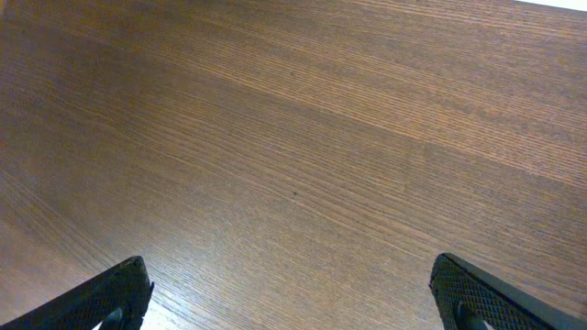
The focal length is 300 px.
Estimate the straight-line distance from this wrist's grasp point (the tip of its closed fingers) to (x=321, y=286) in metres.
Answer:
0.220

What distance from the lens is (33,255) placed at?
39.2cm

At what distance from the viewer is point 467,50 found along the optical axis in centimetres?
28.2

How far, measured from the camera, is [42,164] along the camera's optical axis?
0.403m

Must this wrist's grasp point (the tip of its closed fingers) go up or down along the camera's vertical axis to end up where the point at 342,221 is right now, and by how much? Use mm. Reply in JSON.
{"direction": "down", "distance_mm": 22}

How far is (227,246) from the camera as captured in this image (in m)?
0.325

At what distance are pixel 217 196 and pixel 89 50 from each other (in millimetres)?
280

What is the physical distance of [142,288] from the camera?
0.302ft

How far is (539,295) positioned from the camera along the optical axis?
25.0 cm

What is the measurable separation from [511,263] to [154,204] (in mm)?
370

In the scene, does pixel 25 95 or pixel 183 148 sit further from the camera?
pixel 25 95

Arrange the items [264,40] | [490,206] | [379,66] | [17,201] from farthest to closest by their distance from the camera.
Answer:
[17,201]
[264,40]
[379,66]
[490,206]

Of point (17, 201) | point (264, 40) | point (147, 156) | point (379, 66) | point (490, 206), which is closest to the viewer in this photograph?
point (490, 206)

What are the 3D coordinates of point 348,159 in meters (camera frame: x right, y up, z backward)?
(0.055, 0.006, -0.300)

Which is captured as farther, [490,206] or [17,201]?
[17,201]

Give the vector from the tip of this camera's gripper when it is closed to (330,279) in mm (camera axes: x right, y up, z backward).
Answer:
(37, -79, -199)

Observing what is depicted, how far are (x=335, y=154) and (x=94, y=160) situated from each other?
31.0cm

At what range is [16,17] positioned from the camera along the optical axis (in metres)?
0.442

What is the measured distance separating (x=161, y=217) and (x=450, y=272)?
1.091ft

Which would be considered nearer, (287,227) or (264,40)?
(287,227)

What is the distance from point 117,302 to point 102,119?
0.379m

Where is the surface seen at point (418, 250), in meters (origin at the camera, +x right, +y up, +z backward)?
(0.116, -0.079, -0.277)

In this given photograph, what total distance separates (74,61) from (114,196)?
0.201 metres

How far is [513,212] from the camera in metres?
0.260

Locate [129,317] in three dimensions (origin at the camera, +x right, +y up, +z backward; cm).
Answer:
(-4.7, -4.3, -8.4)

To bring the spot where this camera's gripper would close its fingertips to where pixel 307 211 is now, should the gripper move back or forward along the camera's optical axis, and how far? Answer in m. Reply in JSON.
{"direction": "forward", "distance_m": 0.211}

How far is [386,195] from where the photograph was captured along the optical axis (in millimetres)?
289
